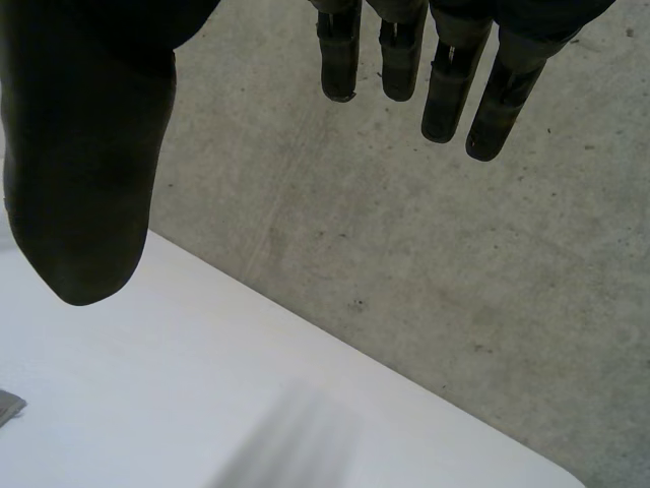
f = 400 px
<question>What's the length of the vector from the spot at <337, 146> to the spot at <286, 400>, in centimetres? Return JSON.</question>
<answer>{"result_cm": 39.7}</answer>
<question>Camera-to-spot at <286, 400> range, in centimetres? Return JSON.</question>
<answer>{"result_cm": 48.7}</answer>
<question>How far does the camera sit from the spot at <182, 229>, in centimetres? Return JSON.</question>
<answer>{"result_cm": 77.0}</answer>
<question>Please report the distance between the lens and the spot at <435, 339>. (in centimetres) Return JSON.</question>
<answer>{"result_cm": 65.6}</answer>
<question>For the log: distance between the spot at <482, 86> and the spot at <549, 386>, in centimetres? Return JSON.</question>
<answer>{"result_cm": 46.9}</answer>
